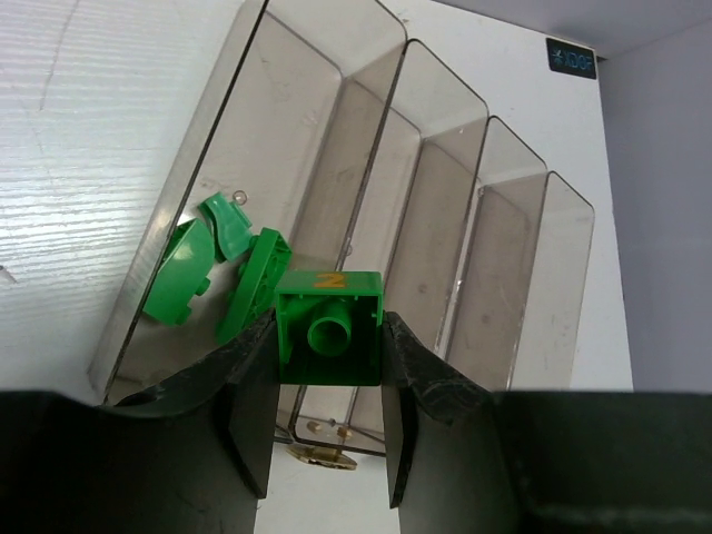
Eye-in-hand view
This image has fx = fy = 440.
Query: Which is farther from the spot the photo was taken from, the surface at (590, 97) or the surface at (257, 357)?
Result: The surface at (590, 97).
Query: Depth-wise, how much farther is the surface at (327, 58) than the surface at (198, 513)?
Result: ~8.4 in.
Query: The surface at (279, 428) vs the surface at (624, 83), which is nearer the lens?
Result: The surface at (279, 428).
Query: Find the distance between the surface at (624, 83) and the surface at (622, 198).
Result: ~5.6 in.
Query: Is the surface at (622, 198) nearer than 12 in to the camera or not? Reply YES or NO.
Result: NO.
